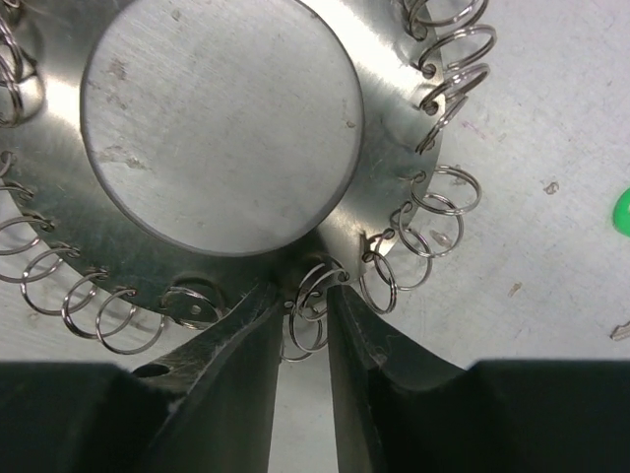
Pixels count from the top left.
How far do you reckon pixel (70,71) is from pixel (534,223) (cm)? about 16.6 centimeters
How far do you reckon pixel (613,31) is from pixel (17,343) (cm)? about 23.3 centimeters
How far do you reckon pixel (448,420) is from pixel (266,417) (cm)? about 8.4 centimeters
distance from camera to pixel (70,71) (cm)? about 12.2 centimeters
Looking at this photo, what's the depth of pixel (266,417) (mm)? about 110 millimeters
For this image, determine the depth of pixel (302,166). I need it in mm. about 143 millimeters
